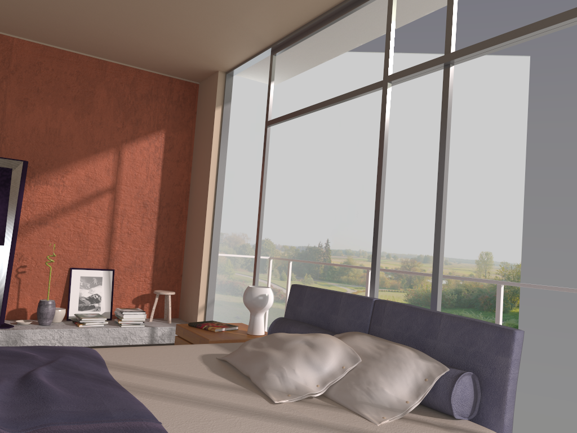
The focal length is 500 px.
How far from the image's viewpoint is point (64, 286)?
5333 mm

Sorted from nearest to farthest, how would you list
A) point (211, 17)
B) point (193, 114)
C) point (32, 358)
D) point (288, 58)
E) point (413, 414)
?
point (413, 414), point (32, 358), point (211, 17), point (288, 58), point (193, 114)

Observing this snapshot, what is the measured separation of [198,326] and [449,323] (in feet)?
6.54

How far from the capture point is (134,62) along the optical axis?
18.5ft

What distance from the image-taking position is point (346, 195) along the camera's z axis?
2233 centimetres

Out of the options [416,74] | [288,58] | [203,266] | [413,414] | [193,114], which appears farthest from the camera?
[193,114]

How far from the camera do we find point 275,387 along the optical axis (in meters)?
2.13

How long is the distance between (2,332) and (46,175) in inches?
65.0

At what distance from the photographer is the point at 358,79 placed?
22.7m

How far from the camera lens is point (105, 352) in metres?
2.67

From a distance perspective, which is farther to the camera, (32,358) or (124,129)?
(124,129)

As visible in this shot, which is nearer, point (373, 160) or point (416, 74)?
point (416, 74)

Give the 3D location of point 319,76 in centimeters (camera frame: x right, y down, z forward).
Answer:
(143, -639, 2289)

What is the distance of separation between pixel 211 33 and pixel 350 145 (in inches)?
716

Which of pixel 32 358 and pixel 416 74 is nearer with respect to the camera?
pixel 32 358

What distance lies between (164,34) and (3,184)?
81.9 inches

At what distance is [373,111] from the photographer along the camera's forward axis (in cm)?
2247

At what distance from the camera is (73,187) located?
540 cm

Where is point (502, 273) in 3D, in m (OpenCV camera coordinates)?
(9.10, 2.41, 21.26)

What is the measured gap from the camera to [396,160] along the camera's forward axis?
22.2m

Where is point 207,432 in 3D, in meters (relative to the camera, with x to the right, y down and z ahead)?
(-0.27, 0.71, 1.65)

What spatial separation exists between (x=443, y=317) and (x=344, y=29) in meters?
2.99

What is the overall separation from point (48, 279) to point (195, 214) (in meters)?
1.70
